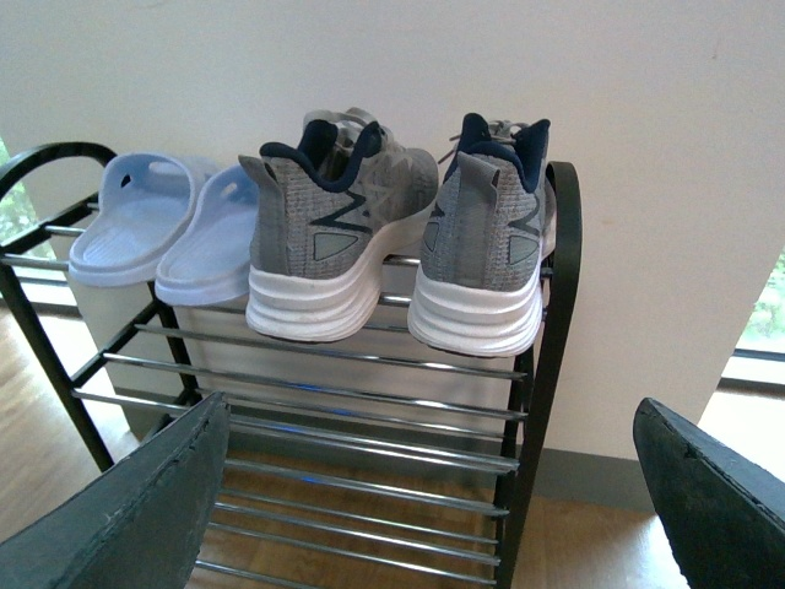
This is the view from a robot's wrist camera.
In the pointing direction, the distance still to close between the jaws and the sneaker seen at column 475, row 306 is 16.7cm.
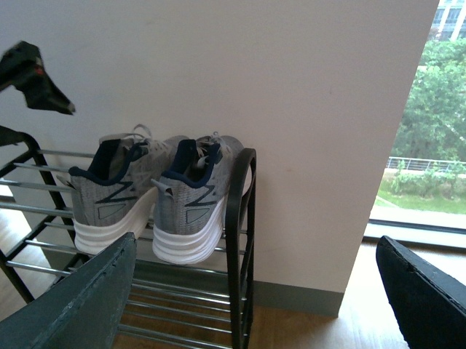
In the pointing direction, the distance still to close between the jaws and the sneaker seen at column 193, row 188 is 20.5cm.
